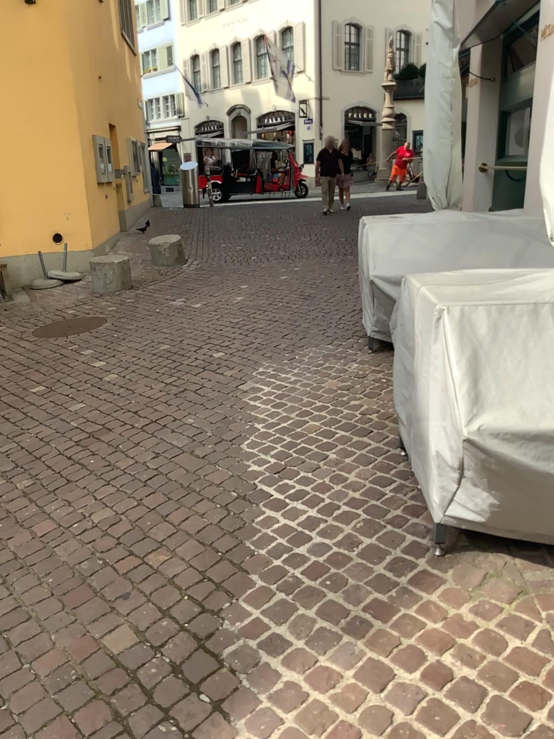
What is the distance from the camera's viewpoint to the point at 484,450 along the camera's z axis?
1.88 meters

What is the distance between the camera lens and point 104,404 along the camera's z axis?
13.7 feet

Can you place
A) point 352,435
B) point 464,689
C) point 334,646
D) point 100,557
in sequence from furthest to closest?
point 352,435 > point 100,557 > point 334,646 > point 464,689

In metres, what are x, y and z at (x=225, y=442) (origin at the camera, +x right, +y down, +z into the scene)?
(-0.28, 0.45, 3.40)

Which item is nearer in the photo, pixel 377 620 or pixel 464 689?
pixel 464 689

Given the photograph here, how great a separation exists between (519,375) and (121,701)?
157 centimetres

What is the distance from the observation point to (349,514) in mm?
2592

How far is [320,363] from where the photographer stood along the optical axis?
4.41 metres

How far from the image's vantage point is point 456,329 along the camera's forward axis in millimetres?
2051

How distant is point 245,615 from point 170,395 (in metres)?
2.26

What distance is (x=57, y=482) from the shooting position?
10.5ft

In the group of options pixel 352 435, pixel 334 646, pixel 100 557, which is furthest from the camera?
pixel 352 435

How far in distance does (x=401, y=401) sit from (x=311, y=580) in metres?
0.91

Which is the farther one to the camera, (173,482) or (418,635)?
(173,482)

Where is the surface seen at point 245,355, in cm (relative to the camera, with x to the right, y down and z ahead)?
(-24, -5, 477)

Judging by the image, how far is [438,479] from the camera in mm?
2203

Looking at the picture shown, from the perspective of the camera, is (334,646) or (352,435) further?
(352,435)

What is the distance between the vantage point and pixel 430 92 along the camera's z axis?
15.4 feet

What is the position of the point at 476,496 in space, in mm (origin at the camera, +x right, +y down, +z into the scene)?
(686, 462, 2088)

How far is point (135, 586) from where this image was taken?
230 cm

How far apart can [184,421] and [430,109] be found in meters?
3.07

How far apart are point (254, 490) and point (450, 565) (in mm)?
993

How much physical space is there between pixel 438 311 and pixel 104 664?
161 centimetres
